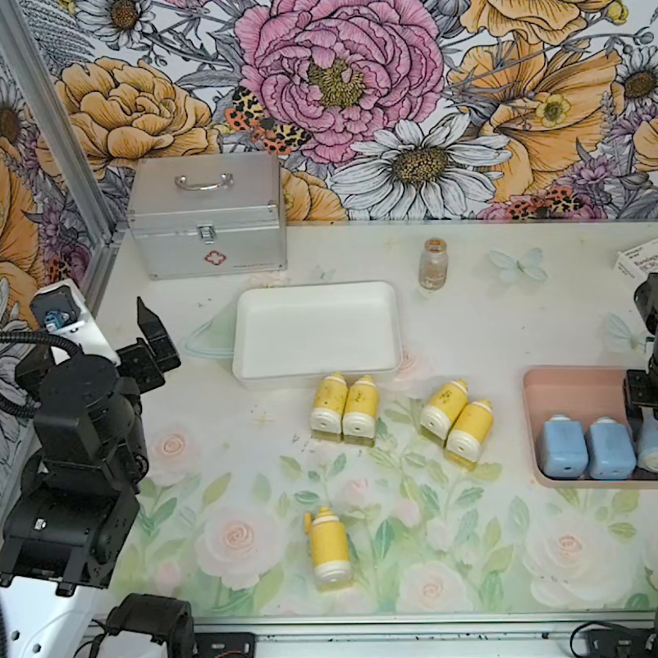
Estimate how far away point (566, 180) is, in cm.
120.4
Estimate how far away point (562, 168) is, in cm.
118.2
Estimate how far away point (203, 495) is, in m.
0.89
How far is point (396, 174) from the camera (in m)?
1.19
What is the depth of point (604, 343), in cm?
107.4
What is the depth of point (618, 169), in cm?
118.7
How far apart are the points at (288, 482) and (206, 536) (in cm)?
13.2
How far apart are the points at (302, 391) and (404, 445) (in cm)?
18.8
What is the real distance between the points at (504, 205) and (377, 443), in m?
0.56
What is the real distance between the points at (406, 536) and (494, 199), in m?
0.67
